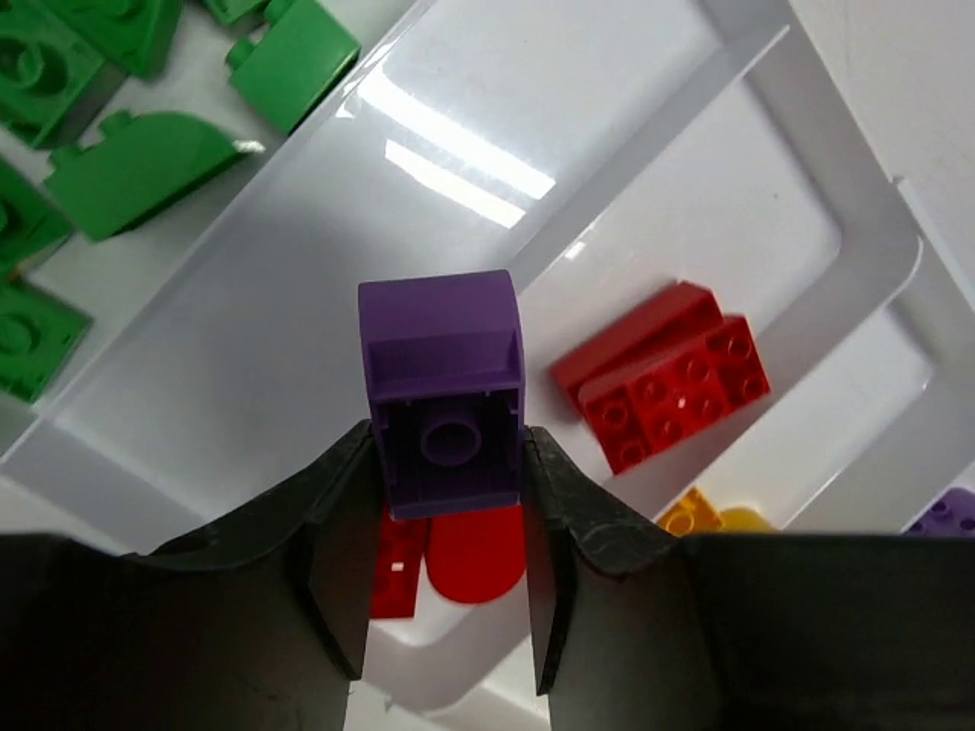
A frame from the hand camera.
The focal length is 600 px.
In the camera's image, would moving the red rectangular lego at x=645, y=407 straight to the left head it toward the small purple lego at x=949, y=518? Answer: no
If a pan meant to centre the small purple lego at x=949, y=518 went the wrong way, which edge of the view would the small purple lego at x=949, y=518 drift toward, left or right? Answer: right
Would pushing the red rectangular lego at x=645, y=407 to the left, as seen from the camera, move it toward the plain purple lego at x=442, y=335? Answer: yes
